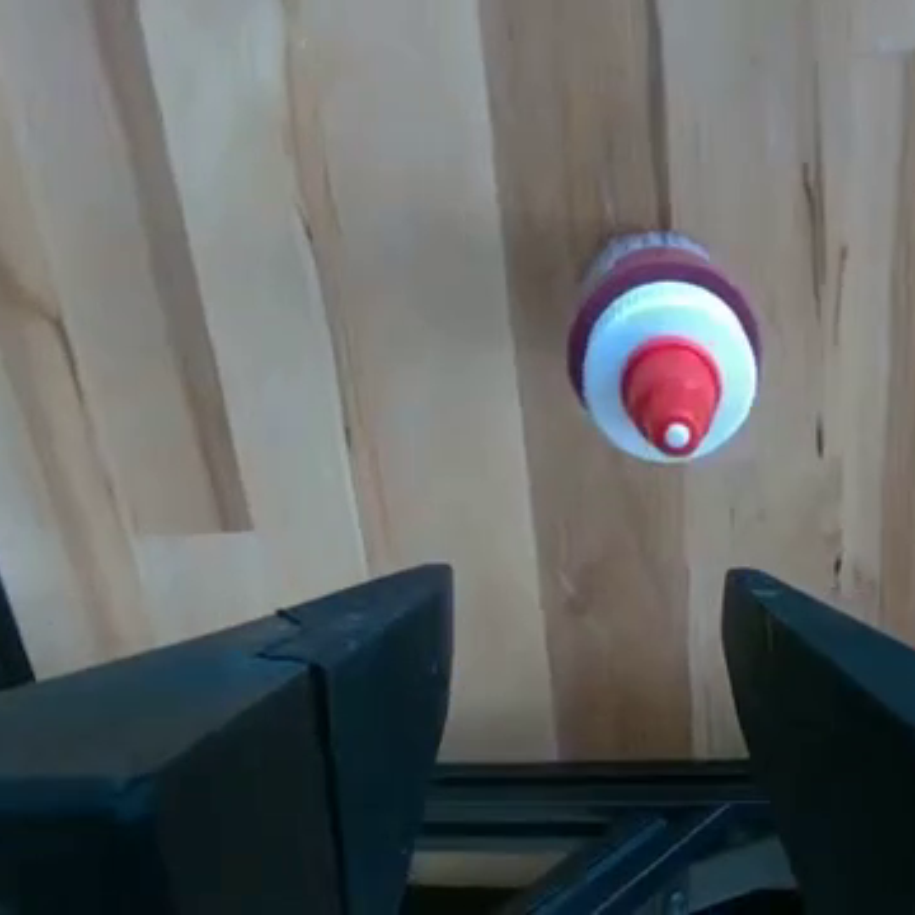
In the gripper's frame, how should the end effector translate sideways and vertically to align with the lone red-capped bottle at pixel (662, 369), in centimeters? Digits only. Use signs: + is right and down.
[1.1, -2.5]
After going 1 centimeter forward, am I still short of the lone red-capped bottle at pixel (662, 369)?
Yes
